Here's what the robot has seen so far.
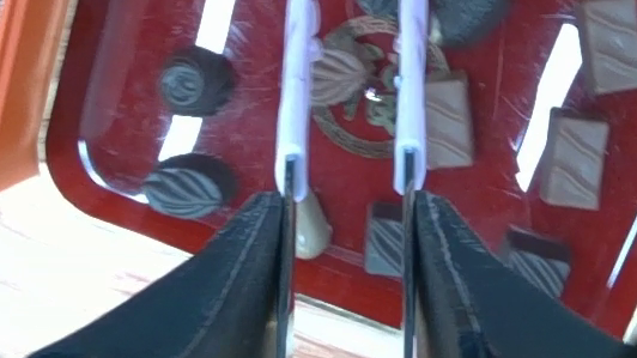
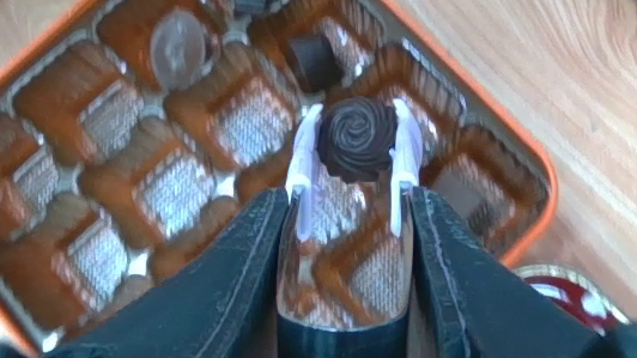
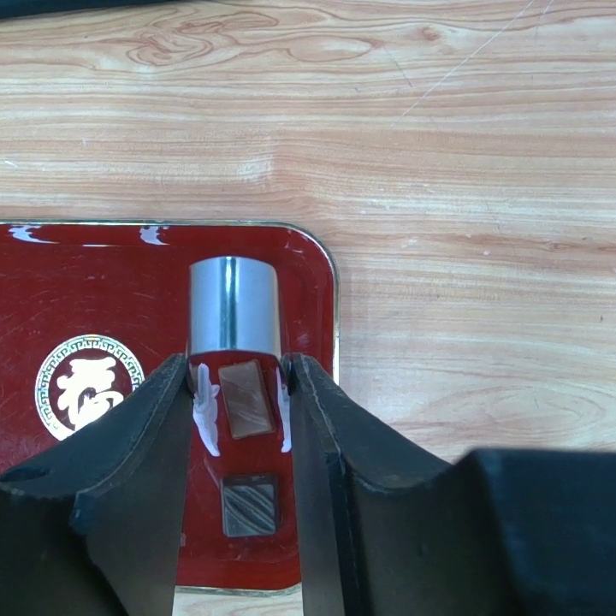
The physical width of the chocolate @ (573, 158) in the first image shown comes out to 22 mm.
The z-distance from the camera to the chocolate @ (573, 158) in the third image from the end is 279 mm.
